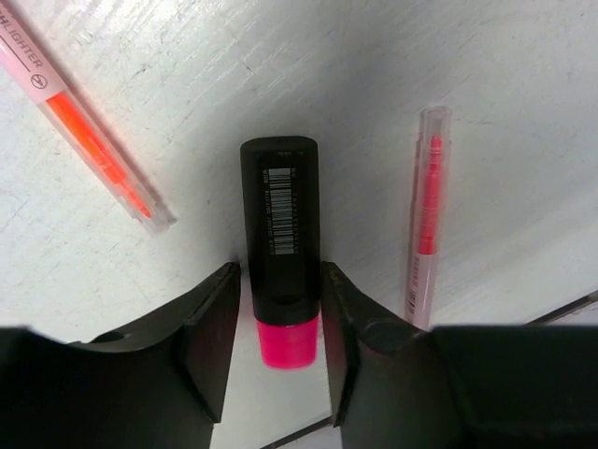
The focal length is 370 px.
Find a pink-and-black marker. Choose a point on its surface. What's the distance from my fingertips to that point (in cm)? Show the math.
Where the fingertips would meet: at (278, 269), depth ≈ 14.9 cm
Pink-and-black marker: at (278, 166), depth ≈ 11.0 cm
Forward = object depth - fingertip depth = 11.0 - 14.9 = -3.9 cm
Right of the fingertips ≈ 0.1 cm
Down from the fingertips ≈ -3.5 cm
Distance = √(forward² + right² + down²) = √((-3.9)² + 0.1² + (-3.5)²) = 5.2 cm
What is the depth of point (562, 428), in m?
0.03
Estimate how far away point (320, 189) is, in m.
0.13
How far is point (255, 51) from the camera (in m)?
0.10
